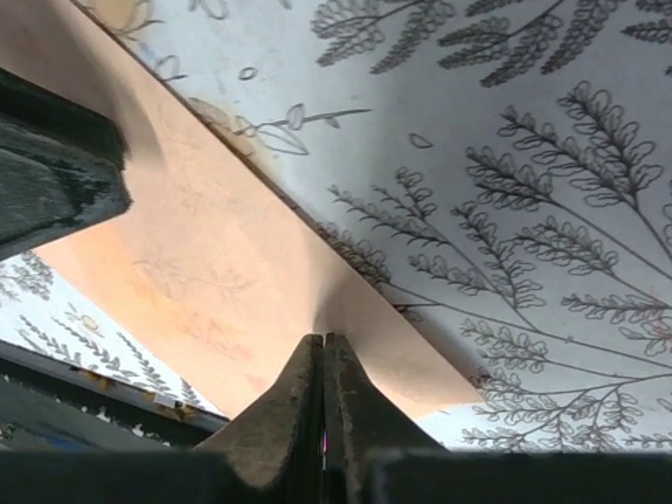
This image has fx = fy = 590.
[request] Estimate the camera's range to the point at (370, 362).
[reply] 154mm
[request] What distance is the point at (561, 437) from the camera at?
[reply] 139mm
[request] What's the z-distance of the point at (463, 103) from the camera?
[reply] 98mm
[request] whats closer to the camera the point at (516, 32) or the point at (538, 384)
[reply] The point at (516, 32)
[request] what depth is the point at (327, 173) at
[reply] 121mm
[request] Find out if the point at (668, 443) is farther than 70mm from the camera
[reply] Yes
[request] What is the distance between the point at (370, 362) and the point at (668, 443), measured point to point?
[reply] 70mm
